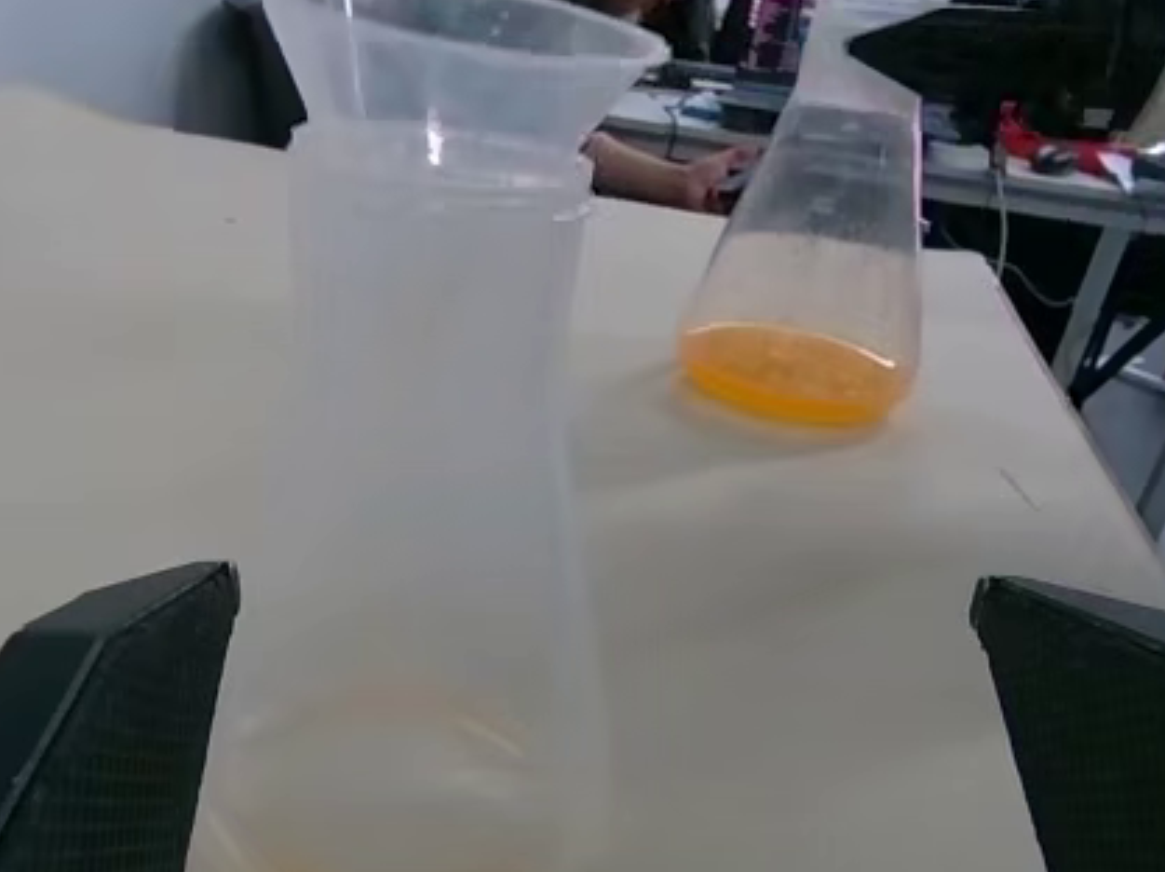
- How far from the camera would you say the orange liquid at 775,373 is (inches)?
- It's roughly 16.3 inches from the lens.
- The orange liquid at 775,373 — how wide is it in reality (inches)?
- 1.3 inches or so.
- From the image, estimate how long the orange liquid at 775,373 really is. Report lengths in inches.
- I'd put the orange liquid at 775,373 at 3.4 inches.
